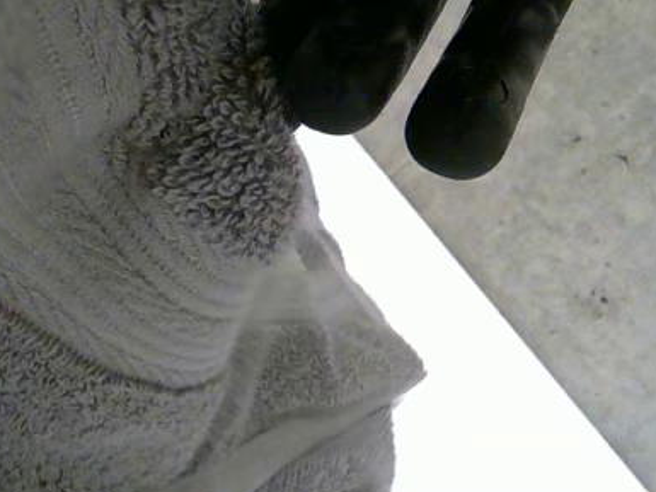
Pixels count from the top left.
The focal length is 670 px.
What's the distance from my viewpoint to the point at (x=385, y=169)? Answer in millimetres.
Answer: Approximately 682 mm.
What's the distance from my viewpoint to the point at (x=394, y=148)? Answer in millimetres.
Answer: Approximately 677 mm.
What's the distance from my viewpoint to the point at (x=614, y=467)? Answer in millimetres.
Answer: Approximately 588 mm.
What's the distance from my viewpoint to the point at (x=590, y=58)? Answer in millimetres.
Answer: Approximately 563 mm.
What's the distance from my viewpoint to the point at (x=573, y=302)? Answer in millimetres.
Answer: Approximately 603 mm.
What's the distance from my viewpoint to the point at (x=363, y=266)? Answer in millimetres.
Answer: Approximately 565 mm.
How far away does the point at (x=455, y=295) sit from the point where this was shot? Answer in millimetres.
Answer: Approximately 611 mm.
distance the point at (x=590, y=58) and the point at (x=614, y=467)
Answer in millimetres.
Answer: Approximately 332 mm.
